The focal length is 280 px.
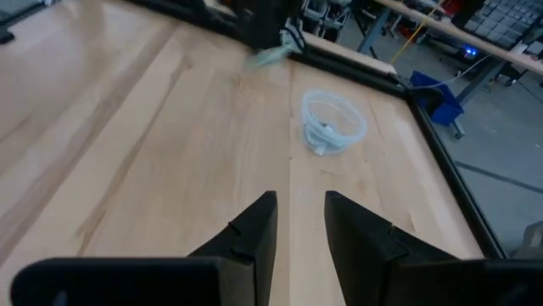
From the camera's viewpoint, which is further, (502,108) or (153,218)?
(502,108)

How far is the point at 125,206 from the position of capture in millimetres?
264

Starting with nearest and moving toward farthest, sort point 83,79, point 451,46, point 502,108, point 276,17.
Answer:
1. point 83,79
2. point 276,17
3. point 502,108
4. point 451,46

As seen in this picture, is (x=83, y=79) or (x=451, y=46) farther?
(x=451, y=46)

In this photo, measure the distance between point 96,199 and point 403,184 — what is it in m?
0.414

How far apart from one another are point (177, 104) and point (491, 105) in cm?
455.0

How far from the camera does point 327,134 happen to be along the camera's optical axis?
38.7 cm

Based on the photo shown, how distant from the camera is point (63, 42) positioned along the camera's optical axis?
1.275 feet

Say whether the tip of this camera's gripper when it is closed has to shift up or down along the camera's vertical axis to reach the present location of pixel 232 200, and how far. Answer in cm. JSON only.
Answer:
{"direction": "down", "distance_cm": 3.3}

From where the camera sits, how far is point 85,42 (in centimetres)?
40.5

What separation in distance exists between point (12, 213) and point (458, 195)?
0.578m

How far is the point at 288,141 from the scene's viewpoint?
41.2 centimetres

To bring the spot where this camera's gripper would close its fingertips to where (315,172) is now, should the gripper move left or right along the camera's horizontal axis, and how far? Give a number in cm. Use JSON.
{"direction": "right", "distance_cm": 4.8}

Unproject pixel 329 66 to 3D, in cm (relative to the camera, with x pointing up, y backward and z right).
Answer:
(19.6, -61.3, 12.5)

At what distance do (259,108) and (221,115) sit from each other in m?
0.069

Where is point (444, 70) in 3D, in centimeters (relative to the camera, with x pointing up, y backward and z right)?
(117.4, -379.7, 237.2)

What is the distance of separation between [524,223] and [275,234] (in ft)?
9.138

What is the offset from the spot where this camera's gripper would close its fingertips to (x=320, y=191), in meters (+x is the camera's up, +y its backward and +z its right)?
(-0.031, -0.256, 0.051)

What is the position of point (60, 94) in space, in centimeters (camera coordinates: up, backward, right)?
(7.1, -32.6, -25.5)

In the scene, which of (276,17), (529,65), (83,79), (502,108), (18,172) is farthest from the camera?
(502,108)

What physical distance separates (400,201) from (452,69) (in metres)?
4.512

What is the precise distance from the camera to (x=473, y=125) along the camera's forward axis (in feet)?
9.928

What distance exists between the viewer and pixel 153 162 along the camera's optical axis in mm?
307

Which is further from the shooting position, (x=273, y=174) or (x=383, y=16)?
(x=383, y=16)

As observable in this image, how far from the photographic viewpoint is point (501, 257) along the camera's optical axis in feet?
1.236

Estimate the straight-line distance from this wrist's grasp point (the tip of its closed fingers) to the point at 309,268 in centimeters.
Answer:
20.5

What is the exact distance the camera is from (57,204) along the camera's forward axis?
0.801 feet
